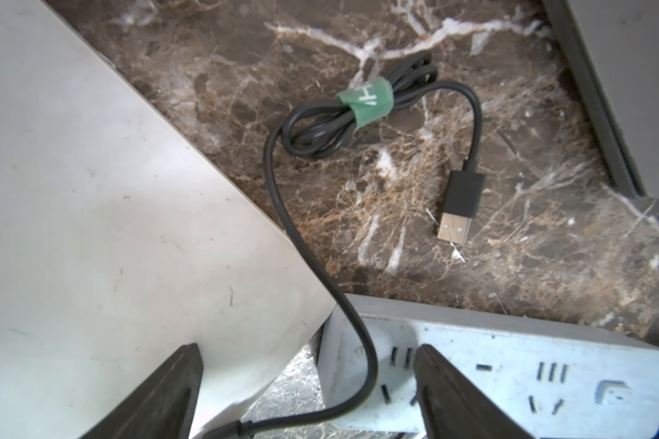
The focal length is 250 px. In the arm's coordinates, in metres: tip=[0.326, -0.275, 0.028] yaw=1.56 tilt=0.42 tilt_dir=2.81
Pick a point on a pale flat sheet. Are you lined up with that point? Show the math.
Pale flat sheet: at (89, 228)
Where the gripper would land: (301, 343)
Gap right in the image ≈ -0.078 m
Gap up in the image ≈ 0.048 m
Image right, in the arm's axes = (cos(yaw), sin(yaw)) = (cos(1.56), sin(1.56)) = (0.011, 1.000)
Image up, in the arm's axes = (-sin(yaw), cos(yaw)) = (-1.000, 0.011)
Move = gap right × image right + gap up × image up = -0.078 × (0.011, 1.000) + 0.048 × (-1.000, 0.011) = (-0.049, -0.077) m
New position = tip + move = (0.326, -0.275) + (-0.049, -0.077) = (0.277, -0.352) m
Length of the move = √((-0.049)² + (-0.077)²) = 0.091 m
Lined up (within 0.02 m)? 0.091 ≥ 0.02, so no
